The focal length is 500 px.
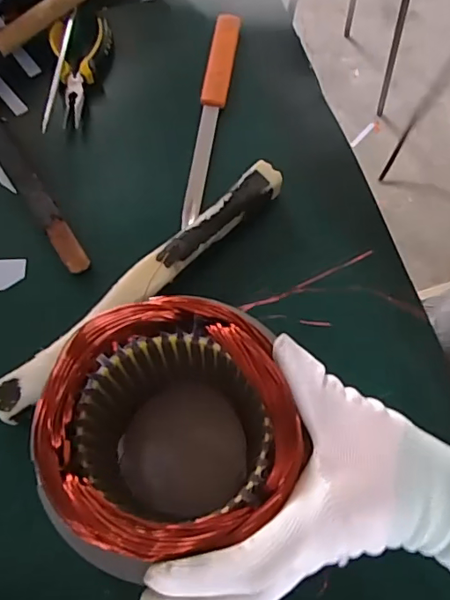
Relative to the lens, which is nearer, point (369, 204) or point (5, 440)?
point (5, 440)

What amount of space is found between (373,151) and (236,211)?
117.9cm

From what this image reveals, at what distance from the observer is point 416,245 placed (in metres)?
1.362

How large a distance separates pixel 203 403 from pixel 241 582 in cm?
20.1

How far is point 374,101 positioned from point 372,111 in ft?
0.090

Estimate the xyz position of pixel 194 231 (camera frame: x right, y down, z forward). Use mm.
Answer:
(-28, -62, 455)

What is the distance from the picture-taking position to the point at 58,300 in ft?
1.511

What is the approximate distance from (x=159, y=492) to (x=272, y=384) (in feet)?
0.600

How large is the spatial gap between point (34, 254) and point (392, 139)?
1.307m

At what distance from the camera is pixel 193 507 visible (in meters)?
0.391

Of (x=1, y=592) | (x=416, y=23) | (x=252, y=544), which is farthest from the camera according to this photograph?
(x=416, y=23)

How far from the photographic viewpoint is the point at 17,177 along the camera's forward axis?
0.505 m

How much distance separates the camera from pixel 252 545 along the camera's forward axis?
0.230m

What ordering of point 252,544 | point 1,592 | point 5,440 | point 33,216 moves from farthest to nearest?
point 33,216, point 5,440, point 1,592, point 252,544

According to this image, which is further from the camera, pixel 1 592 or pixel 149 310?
pixel 1 592

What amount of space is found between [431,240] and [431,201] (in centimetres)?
10.6

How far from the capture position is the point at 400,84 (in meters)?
1.633

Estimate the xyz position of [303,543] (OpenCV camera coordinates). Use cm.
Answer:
(3.7, 11.6, 23.5)

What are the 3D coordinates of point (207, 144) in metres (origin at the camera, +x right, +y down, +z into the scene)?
(-0.018, -0.162, 0.529)

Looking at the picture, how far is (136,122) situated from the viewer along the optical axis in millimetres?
572

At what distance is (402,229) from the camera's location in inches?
54.12

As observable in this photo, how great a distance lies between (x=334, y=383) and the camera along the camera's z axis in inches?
10.54

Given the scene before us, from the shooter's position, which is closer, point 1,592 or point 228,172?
point 1,592
